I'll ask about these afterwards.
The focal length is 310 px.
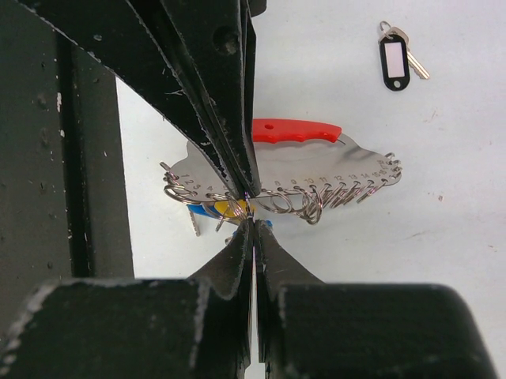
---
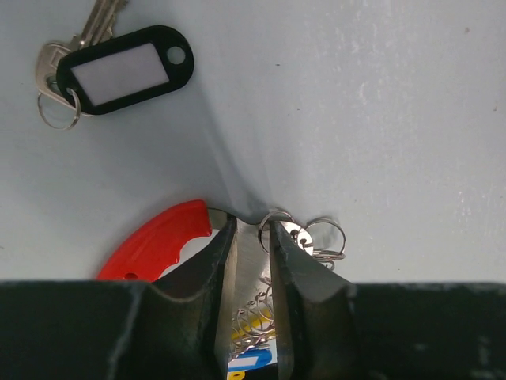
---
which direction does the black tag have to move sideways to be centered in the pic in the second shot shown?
right
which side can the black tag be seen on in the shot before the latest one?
right
